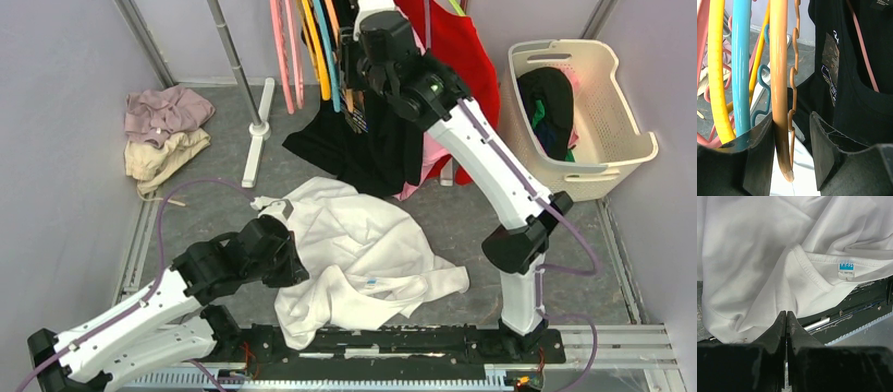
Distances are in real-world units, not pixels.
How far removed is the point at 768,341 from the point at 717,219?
0.561 feet

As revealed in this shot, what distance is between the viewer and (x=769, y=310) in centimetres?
20.1

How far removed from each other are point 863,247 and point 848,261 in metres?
0.07

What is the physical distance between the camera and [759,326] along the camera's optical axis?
214 millimetres

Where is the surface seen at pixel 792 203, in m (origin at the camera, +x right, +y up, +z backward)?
(-0.003, 0.127, -0.221)

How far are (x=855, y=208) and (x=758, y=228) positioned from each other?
179 millimetres

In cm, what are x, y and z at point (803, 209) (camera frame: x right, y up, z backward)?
(1.1, 12.5, -23.3)

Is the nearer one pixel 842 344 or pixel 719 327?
pixel 719 327

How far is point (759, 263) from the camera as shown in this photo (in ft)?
0.71

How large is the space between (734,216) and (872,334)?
0.45 meters

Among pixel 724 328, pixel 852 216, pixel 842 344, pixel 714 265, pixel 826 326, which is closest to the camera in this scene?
pixel 714 265

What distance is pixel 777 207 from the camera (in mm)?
211

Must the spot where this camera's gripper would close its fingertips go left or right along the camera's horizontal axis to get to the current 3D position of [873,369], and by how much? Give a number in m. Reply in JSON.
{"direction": "right", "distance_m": 0.023}

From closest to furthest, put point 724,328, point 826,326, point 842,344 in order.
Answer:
1. point 724,328
2. point 826,326
3. point 842,344

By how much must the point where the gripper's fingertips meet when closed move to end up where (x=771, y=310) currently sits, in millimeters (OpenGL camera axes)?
(-21, -2, -52)

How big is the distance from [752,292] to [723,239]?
7.6cm

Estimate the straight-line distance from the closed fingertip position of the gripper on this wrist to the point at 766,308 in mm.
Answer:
60

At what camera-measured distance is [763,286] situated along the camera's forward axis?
221 mm

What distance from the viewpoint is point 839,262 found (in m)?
0.24

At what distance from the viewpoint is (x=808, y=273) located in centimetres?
22.2

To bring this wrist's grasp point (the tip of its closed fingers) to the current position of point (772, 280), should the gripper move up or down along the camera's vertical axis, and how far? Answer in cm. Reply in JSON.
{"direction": "up", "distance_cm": 3.6}

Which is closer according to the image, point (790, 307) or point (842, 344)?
point (790, 307)

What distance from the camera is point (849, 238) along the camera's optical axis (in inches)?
10.66

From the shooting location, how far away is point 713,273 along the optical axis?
194 mm

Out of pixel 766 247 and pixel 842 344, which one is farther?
pixel 842 344

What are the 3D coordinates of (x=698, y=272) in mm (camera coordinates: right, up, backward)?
(-127, 28, -201)
